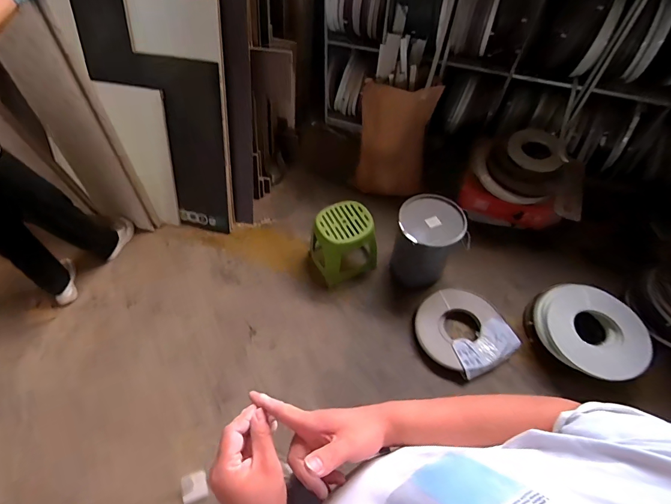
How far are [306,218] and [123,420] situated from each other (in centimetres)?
126.9

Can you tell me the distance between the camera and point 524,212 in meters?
1.82

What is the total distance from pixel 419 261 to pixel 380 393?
63.4 cm

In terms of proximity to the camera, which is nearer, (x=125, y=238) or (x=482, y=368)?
(x=482, y=368)

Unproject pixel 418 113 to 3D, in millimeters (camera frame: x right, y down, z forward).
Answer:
(418, -700, 1852)

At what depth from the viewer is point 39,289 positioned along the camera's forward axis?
1747 mm

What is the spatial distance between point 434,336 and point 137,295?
1.48 meters

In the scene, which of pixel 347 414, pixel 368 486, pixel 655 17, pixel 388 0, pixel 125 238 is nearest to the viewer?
pixel 368 486

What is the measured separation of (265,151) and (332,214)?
0.73 m

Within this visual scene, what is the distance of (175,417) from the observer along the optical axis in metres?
1.41

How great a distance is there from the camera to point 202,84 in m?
1.60

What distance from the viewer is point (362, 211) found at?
172.5 cm

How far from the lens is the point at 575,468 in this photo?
0.27 metres

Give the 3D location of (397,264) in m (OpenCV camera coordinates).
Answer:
(0.310, 0.063, 1.848)

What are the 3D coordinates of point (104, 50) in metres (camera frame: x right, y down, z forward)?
(-1.021, -0.884, 1.539)

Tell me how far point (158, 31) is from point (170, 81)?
0.19 metres

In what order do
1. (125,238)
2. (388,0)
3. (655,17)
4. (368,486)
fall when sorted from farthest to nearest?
(125,238) → (388,0) → (655,17) → (368,486)

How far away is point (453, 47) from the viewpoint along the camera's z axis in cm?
183.0

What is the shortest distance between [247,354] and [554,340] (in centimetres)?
129.0

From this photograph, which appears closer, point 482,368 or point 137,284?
point 482,368

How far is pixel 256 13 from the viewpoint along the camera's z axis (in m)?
1.68

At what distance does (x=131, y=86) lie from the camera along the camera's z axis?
157.4 cm
